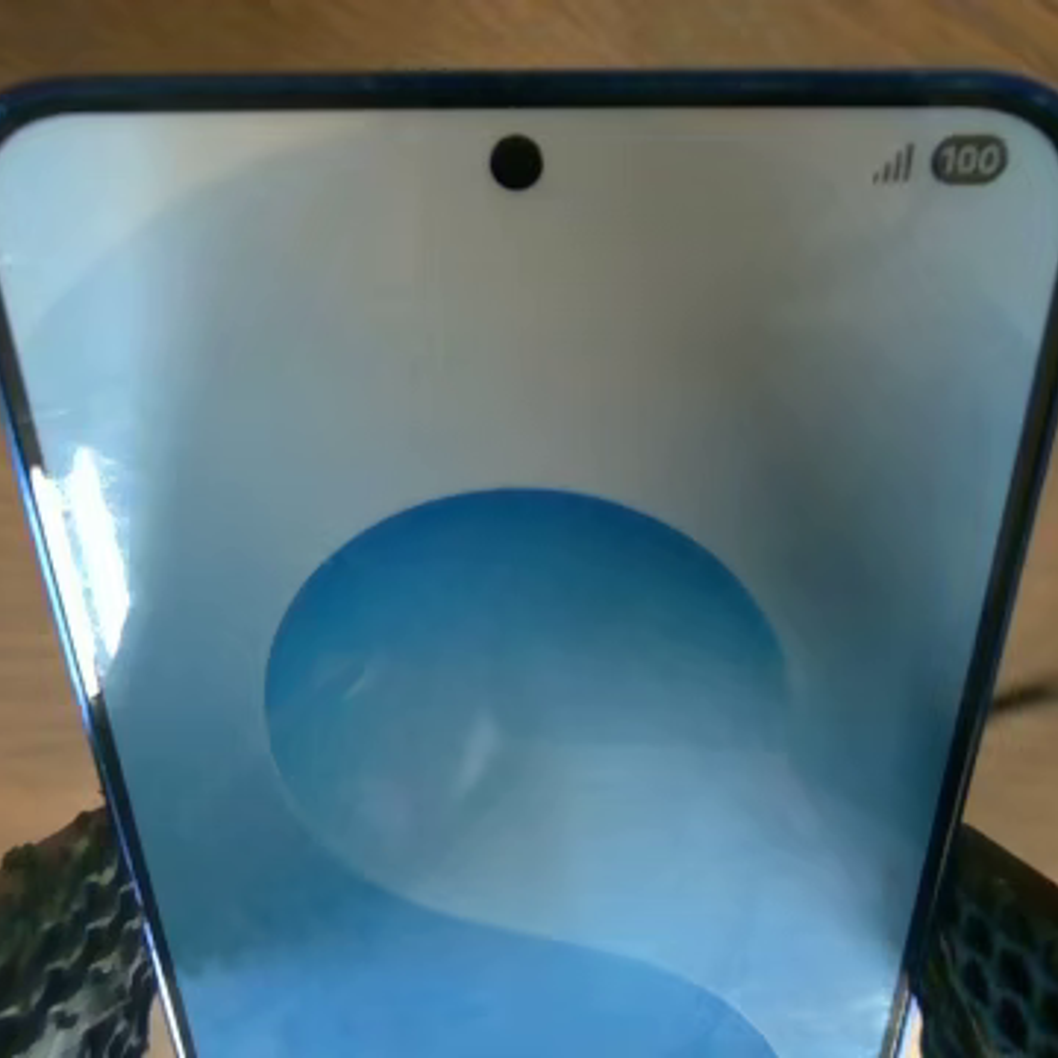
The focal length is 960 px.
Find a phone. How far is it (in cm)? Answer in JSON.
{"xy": [530, 371], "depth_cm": 6.7}
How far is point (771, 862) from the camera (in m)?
0.085
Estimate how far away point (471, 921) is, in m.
0.088
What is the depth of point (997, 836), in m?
0.350
